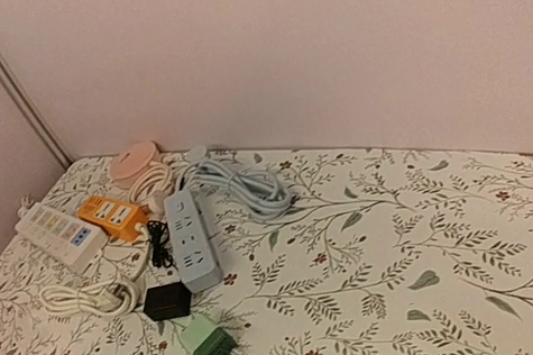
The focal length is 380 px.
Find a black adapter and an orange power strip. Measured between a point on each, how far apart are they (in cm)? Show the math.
Black adapter: at (166, 301), depth ≈ 40.9 cm
Orange power strip: at (119, 217), depth ≈ 54.7 cm
Offset across the image ≈ 15.2 cm
Depth offset = 54.7 - 40.9 = 13.8 cm
Total distance = √(offset across the image² + depth offset²) = √(15.2² + 13.8²) = 20.5 cm
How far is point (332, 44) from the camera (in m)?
0.422
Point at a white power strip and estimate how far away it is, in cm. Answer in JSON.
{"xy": [74, 242], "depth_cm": 54.6}
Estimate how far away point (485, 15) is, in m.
0.324
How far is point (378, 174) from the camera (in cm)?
47.7
